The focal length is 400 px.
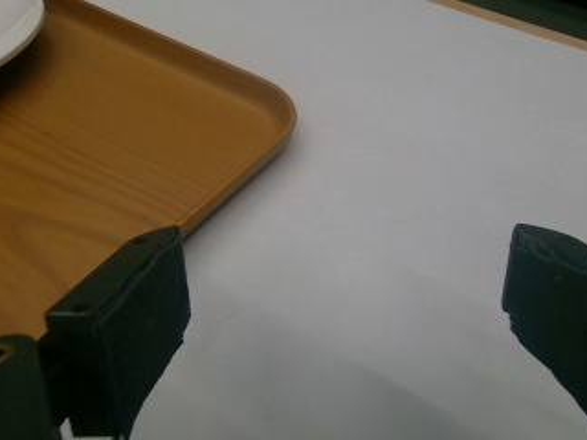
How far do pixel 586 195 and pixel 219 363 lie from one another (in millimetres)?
198

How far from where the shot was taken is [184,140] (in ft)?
0.601

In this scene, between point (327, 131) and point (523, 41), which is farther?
point (523, 41)

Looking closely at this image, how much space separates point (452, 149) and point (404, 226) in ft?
0.228

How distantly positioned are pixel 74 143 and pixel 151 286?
0.129m

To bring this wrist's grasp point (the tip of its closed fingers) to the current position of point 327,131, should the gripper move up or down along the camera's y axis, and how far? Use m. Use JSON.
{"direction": "up", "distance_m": 0.052}

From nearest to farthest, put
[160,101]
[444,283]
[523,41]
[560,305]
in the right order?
[560,305], [444,283], [160,101], [523,41]

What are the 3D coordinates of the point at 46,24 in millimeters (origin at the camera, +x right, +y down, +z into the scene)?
(-142, -113, 235)

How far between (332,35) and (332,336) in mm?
229

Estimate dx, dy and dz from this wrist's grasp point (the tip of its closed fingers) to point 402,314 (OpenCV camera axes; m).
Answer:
(0.025, 0.027, 0.028)

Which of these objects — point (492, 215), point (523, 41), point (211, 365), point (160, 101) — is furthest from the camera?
point (523, 41)

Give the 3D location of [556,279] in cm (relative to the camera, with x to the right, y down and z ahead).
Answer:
(5.1, 1.2, 7.5)

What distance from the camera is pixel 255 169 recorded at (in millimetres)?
168

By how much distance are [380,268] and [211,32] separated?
0.200 m

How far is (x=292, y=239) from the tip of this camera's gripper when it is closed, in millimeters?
46

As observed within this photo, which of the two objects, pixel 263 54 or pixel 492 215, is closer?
pixel 492 215

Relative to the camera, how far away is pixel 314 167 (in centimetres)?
18.6

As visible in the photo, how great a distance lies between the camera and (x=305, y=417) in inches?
4.46

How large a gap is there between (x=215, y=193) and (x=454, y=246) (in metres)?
0.099

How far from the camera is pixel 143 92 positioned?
8.00 inches

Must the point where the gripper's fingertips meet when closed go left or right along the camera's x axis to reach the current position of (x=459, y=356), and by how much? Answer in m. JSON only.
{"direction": "right", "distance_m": 0.042}

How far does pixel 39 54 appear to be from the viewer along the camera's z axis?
21.5 cm

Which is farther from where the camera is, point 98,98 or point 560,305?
point 98,98

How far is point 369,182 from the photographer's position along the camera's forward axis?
0.184 meters

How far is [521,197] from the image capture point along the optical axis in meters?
0.191

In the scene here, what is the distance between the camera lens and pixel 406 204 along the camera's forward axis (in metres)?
0.177

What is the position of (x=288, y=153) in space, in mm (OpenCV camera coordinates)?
(-2, -32, 190)
